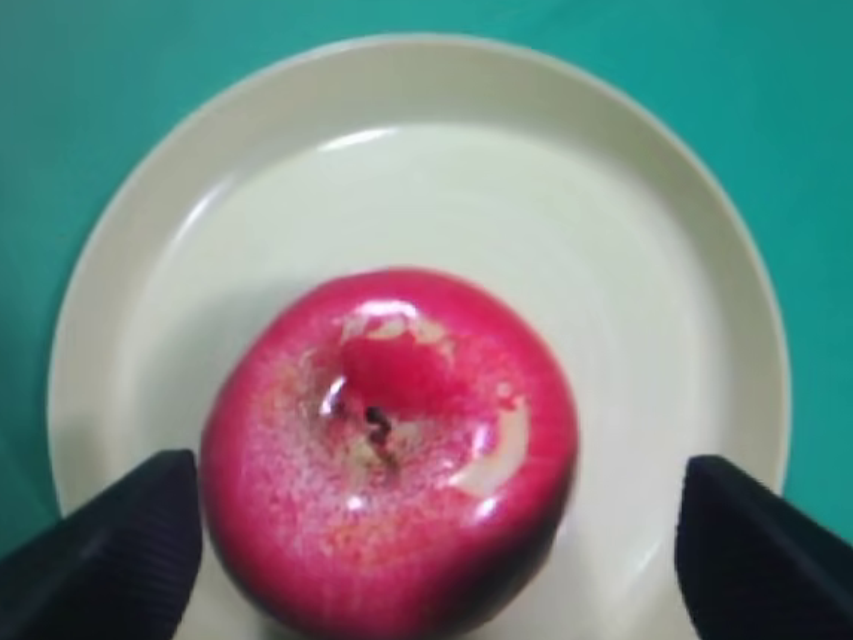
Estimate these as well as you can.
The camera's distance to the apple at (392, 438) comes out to 5 inches.
